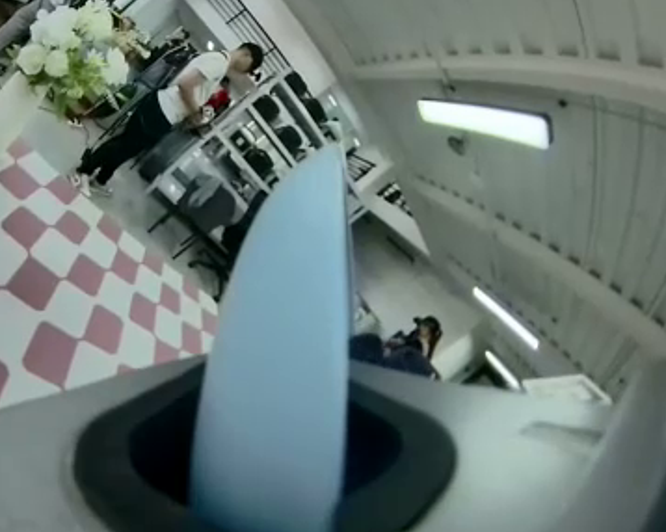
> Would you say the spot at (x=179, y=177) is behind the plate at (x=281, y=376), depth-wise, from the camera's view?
Yes.
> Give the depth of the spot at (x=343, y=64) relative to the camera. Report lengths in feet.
About 9.6 feet.
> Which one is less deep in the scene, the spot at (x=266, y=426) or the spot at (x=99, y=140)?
I'd say the spot at (x=266, y=426).
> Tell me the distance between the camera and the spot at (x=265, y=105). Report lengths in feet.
I'd estimate 8.0 feet.
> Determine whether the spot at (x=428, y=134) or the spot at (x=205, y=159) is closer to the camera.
The spot at (x=205, y=159) is nearer.
